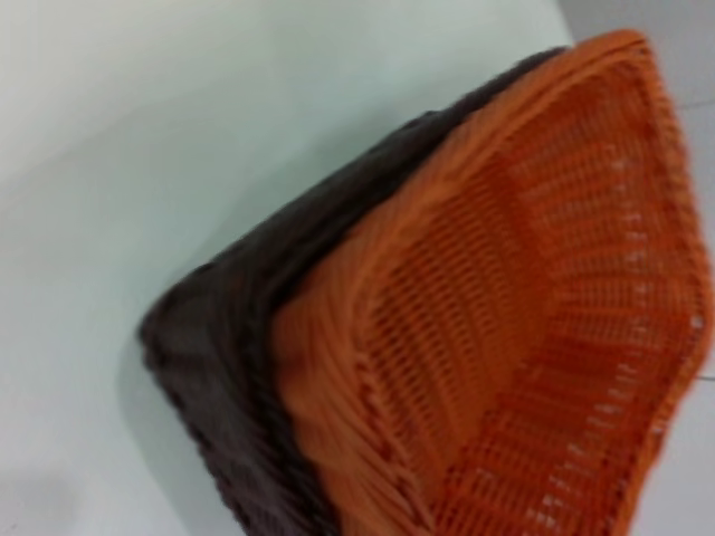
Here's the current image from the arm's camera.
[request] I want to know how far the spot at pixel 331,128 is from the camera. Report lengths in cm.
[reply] 36.0 centimetres
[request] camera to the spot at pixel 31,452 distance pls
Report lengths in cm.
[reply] 25.1 centimetres
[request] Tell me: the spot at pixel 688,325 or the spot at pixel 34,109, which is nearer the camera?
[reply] the spot at pixel 34,109
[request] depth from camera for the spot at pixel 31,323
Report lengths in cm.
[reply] 25.1 centimetres
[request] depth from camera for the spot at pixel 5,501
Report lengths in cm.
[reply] 24.4 centimetres
